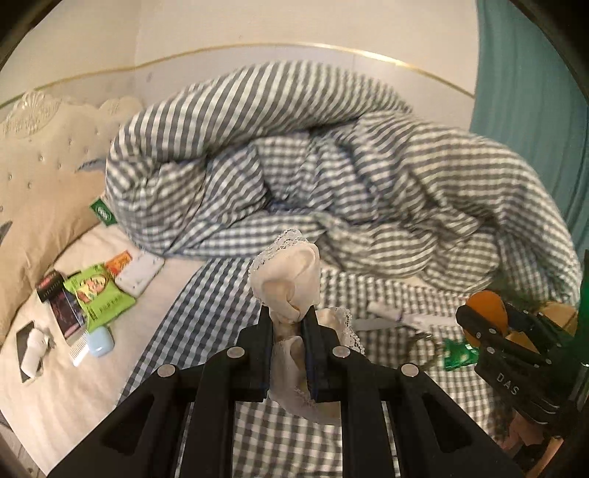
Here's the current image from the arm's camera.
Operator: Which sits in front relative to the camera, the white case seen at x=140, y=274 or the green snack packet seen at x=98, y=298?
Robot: The green snack packet.
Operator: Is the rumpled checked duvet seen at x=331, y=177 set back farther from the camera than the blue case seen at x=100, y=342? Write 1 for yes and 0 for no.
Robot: 1
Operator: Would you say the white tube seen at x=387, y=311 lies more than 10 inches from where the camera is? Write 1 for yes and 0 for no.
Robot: 1
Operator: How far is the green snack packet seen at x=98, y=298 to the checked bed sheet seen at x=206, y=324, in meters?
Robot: About 0.200 meters.
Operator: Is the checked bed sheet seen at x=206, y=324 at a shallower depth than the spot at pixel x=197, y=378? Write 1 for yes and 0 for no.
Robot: 0
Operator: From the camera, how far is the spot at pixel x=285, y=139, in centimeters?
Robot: About 36.1 centimeters.
